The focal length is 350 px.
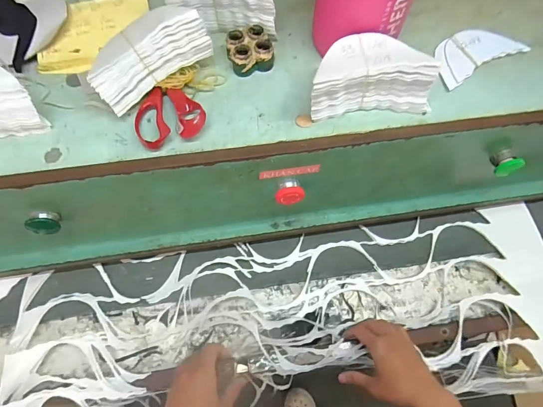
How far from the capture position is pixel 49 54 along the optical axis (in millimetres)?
454

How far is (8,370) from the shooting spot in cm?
52.3

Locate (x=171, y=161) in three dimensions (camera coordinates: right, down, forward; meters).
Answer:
(-0.116, -0.049, 0.405)

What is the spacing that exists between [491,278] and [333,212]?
32.3 cm

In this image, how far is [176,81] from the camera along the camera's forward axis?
0.433m

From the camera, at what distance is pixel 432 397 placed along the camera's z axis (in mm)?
452

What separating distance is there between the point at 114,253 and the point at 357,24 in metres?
0.485

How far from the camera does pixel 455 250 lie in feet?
2.088

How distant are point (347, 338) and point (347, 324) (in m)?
0.044

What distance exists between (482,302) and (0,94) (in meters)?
0.753

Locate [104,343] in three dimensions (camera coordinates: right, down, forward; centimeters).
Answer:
(-26.3, 22.0, 54.7)

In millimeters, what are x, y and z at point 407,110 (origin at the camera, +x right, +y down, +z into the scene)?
(172, -118, 442)

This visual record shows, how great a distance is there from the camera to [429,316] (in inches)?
23.67

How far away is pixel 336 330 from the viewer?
1.918 ft

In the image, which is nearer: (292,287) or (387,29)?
(387,29)

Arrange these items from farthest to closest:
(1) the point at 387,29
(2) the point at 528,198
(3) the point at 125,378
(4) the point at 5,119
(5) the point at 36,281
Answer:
(2) the point at 528,198, (5) the point at 36,281, (3) the point at 125,378, (1) the point at 387,29, (4) the point at 5,119

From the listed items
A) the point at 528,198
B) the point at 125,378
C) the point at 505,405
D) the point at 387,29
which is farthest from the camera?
the point at 505,405

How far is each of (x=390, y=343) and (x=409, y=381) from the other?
53 mm

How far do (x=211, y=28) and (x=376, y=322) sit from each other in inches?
19.86

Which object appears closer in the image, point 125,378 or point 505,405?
point 125,378

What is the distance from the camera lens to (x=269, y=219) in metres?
0.585

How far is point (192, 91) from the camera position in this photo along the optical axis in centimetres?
45.1

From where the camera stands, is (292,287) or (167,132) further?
(292,287)
